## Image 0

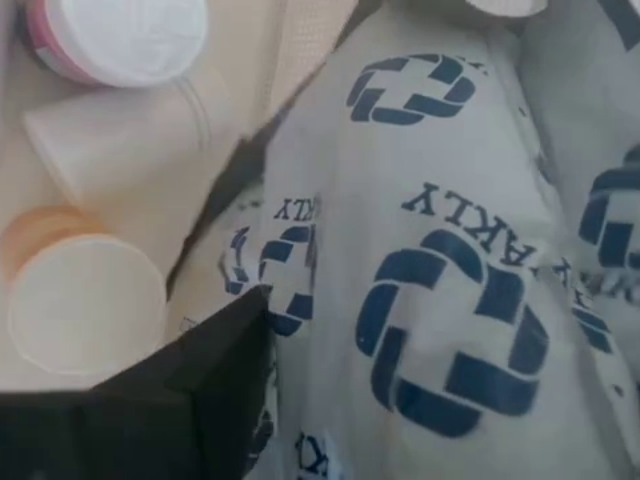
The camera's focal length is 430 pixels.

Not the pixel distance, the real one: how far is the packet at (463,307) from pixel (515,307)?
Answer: 0.3 inches.
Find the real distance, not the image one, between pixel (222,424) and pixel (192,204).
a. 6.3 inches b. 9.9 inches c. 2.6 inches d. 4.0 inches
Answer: a.
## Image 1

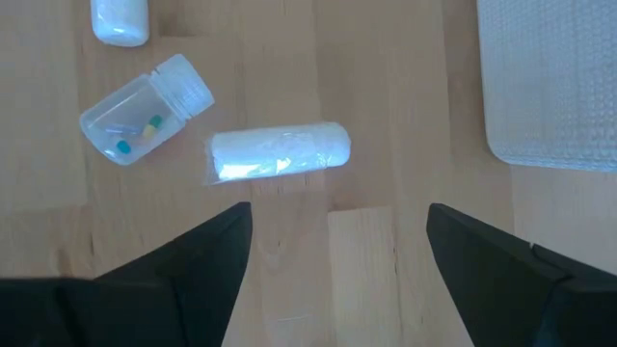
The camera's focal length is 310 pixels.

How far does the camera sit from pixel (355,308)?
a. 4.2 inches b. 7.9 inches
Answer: b.
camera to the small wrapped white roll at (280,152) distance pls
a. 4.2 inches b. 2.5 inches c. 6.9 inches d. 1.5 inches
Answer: c.
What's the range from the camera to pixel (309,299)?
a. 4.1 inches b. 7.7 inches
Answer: b.
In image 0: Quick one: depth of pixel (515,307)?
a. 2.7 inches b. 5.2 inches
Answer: a.
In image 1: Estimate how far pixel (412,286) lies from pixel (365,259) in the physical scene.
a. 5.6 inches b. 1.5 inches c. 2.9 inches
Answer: b.
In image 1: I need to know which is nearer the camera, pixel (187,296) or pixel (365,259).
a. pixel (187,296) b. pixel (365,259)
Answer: a.
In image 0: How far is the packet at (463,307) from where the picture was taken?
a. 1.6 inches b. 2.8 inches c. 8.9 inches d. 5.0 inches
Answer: b.
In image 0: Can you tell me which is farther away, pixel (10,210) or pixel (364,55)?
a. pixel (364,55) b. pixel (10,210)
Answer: b.
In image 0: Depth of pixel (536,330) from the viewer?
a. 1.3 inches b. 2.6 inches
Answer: b.
